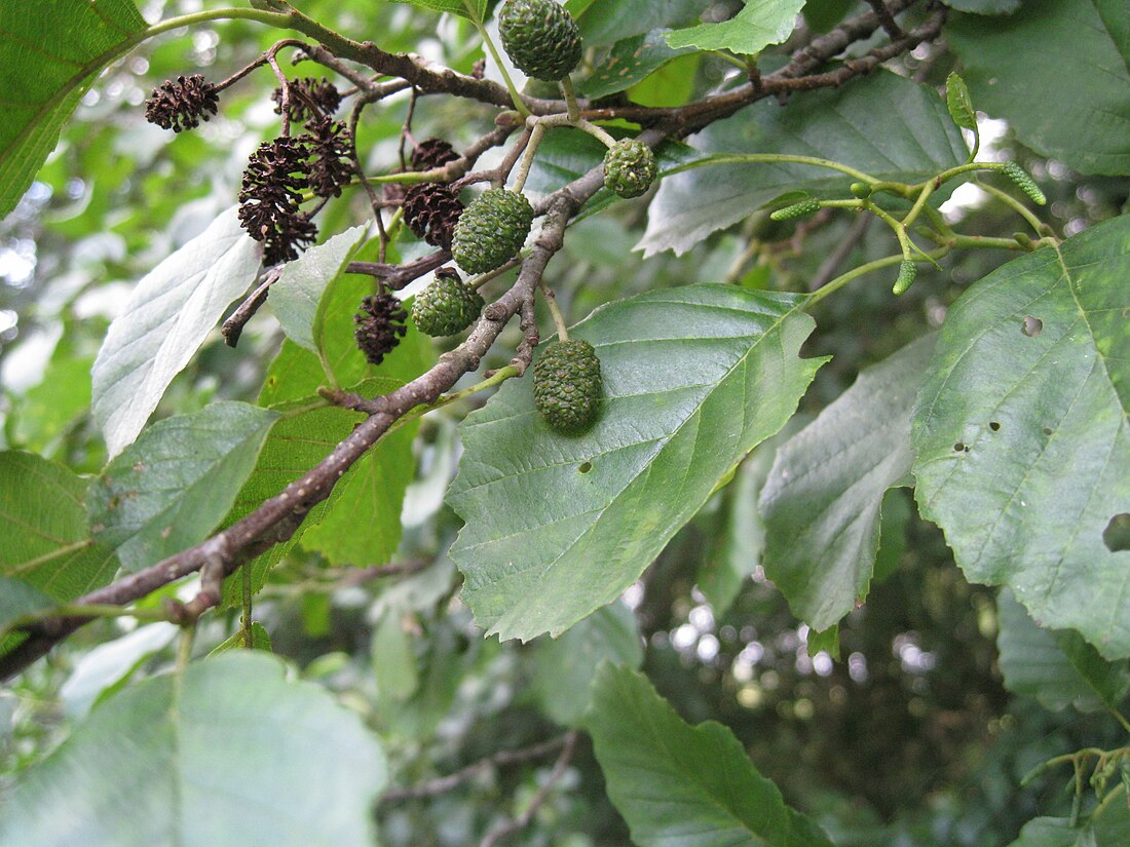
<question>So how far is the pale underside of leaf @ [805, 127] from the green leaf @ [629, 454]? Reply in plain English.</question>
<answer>The straight-line distance between the pale underside of leaf @ [805, 127] and the green leaf @ [629, 454] is 10.4 cm.</answer>
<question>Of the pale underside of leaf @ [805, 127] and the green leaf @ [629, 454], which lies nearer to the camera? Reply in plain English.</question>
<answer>Weighing the pale underside of leaf @ [805, 127] against the green leaf @ [629, 454] for camera distance, the nearer is the green leaf.</answer>
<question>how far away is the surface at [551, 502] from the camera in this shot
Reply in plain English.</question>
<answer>The surface at [551, 502] has a depth from the camera of 22.8 cm.</answer>
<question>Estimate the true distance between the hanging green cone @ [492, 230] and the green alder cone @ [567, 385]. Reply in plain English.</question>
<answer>The distance separating the hanging green cone @ [492, 230] and the green alder cone @ [567, 385] is roughly 3.1 cm.</answer>
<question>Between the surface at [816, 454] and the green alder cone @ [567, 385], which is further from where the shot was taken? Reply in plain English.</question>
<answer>Comparing the green alder cone @ [567, 385] with the surface at [816, 454], the object at greater depth is the surface at [816, 454].</answer>
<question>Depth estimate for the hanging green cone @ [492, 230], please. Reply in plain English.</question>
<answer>The camera sees the hanging green cone @ [492, 230] at a depth of 22.3 cm.</answer>
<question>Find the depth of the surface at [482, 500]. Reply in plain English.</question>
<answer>In this image, the depth of the surface at [482, 500] is roughly 23.4 cm.</answer>
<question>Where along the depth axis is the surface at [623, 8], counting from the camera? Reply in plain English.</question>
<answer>The surface at [623, 8] sits 26.8 cm from the camera.</answer>
